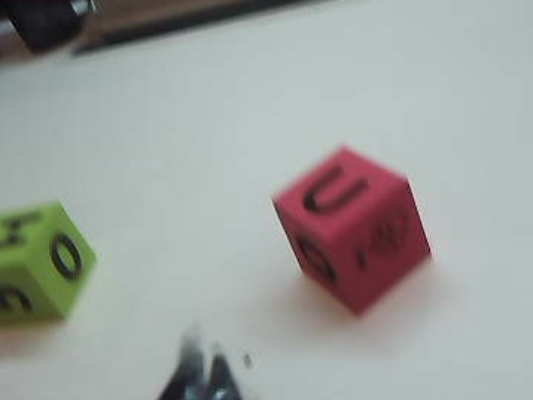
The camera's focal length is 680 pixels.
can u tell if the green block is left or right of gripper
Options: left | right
left
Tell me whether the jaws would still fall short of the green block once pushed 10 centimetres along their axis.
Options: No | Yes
Yes
